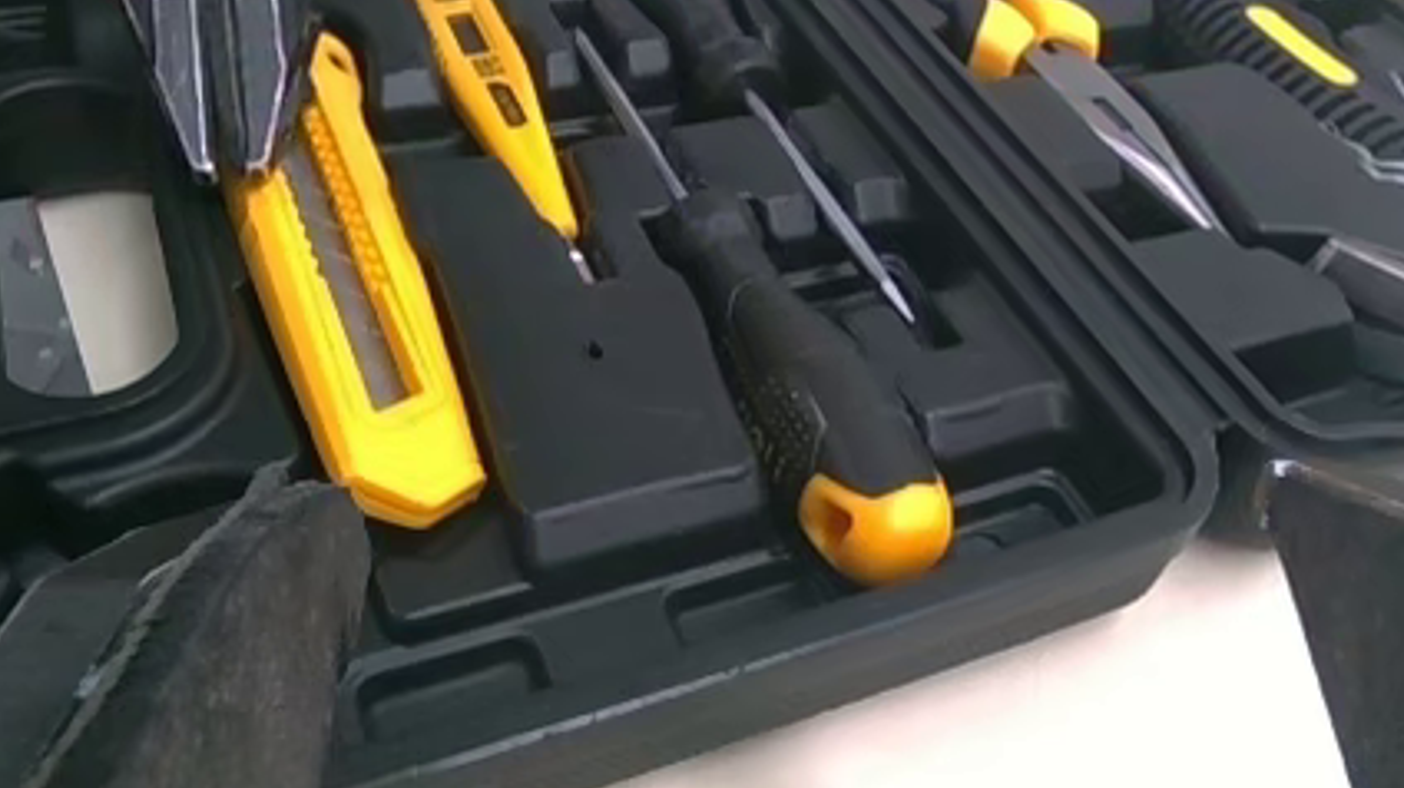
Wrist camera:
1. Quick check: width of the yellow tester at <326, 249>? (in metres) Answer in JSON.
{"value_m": 0.026}
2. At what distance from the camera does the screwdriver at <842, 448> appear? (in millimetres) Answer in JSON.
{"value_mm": 202}
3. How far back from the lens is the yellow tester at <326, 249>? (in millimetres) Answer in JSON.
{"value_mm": 224}
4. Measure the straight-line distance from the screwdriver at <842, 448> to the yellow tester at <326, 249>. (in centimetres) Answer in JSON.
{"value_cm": 9.6}
